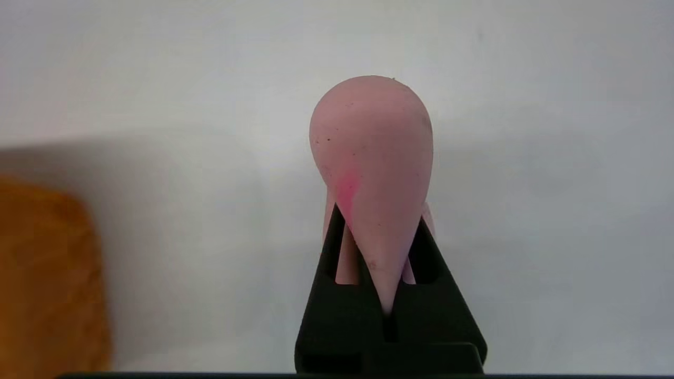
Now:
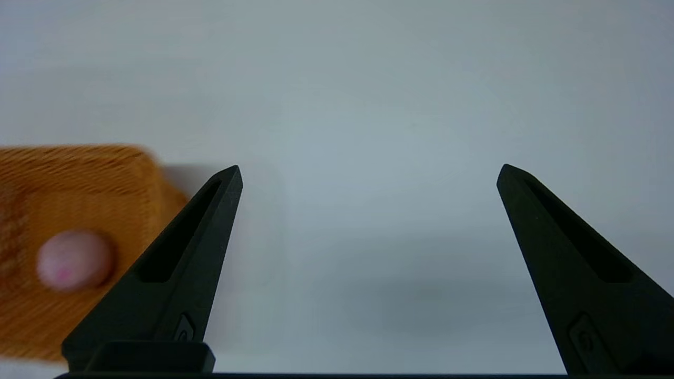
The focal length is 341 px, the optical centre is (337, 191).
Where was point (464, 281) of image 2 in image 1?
[552, 268]
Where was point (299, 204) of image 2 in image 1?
[288, 179]
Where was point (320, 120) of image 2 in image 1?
[309, 35]
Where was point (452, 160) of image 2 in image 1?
[530, 88]
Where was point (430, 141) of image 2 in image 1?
[494, 60]
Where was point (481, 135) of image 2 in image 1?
[573, 44]
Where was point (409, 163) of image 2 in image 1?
[464, 98]
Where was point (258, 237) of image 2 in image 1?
[227, 237]
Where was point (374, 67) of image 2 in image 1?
out of view
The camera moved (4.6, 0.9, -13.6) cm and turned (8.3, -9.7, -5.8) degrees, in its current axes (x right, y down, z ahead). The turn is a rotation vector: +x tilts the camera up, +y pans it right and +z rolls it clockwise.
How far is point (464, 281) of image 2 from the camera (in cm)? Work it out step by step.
In image 1: (552, 268)
Lens distortion: small
With the camera's turn undone = (552, 268) rotated by (-8.3, 9.7, 5.8) degrees = (645, 367)
Shift in x = 645 - 464 = 181 px
Pixels from centre = 645 - 337 = 308 px
Depth = (focal length × move right - pixels from centre × move ahead) / shift = (341 × 4.6 - 308 × (-13.6)) / 181 = (1568.6 - (-4188.8)) / 181 = 5757.4 / 181 = 31.8 cm
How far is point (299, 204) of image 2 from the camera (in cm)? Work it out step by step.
In image 1: (288, 179)
Lens distortion: small
With the camera's turn undone = (288, 179) rotated by (-8.3, 9.7, 5.8) degrees = (345, 227)
Shift in x = 345 - 299 = 46 px
Pixels from centre = 345 - 337 = 8 px
Depth = (focal length × move right - pixels from centre × move ahead) / shift = (341 × 4.6 - 8 × (-13.6)) / 46 = (1568.6 - (-108.8)) / 46 = 1677.4 / 46 = 36.5 cm
